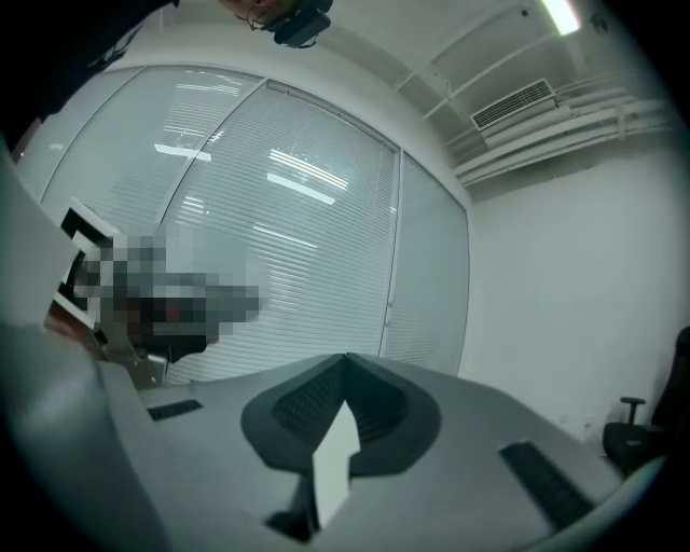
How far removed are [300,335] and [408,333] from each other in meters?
0.65

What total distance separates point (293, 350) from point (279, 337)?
8.1 centimetres

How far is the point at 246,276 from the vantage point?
21.79 inches

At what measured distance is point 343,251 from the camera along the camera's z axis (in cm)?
76.9

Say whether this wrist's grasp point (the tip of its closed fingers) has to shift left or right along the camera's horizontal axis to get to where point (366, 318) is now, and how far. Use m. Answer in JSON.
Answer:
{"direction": "right", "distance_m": 0.112}

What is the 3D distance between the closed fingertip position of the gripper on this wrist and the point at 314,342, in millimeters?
614

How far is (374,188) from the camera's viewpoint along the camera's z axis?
0.92m

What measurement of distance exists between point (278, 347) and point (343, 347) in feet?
0.96

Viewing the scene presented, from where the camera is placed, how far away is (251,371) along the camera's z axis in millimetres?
512

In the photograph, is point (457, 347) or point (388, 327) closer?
point (388, 327)

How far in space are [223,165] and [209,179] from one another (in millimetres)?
90

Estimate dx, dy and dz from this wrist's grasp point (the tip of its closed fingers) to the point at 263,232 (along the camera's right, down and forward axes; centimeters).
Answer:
(-31.8, -21.9, 49.2)

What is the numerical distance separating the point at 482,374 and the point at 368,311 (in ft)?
4.48

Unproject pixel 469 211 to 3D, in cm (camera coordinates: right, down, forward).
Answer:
(149.6, -74.7, 160.6)

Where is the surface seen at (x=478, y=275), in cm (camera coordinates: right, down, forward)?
(137.6, 1.6, 140.8)

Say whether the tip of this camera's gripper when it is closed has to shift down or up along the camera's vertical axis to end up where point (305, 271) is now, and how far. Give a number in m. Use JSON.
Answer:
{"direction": "up", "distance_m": 0.065}

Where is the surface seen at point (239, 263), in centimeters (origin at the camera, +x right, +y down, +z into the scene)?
(-39.2, -3.9, 54.4)

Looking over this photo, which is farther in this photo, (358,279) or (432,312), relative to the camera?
(432,312)

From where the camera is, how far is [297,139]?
699mm

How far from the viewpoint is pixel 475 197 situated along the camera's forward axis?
1.65 m

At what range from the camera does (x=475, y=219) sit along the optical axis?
5.226 ft

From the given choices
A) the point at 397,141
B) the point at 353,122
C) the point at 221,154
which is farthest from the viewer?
the point at 397,141

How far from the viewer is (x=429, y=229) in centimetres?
114.4

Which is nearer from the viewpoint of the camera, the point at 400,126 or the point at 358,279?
the point at 358,279

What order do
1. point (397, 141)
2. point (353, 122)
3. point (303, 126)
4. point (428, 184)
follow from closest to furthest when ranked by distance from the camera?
point (303, 126), point (353, 122), point (397, 141), point (428, 184)

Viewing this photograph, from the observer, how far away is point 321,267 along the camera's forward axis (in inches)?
27.92

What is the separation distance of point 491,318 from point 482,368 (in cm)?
46.5
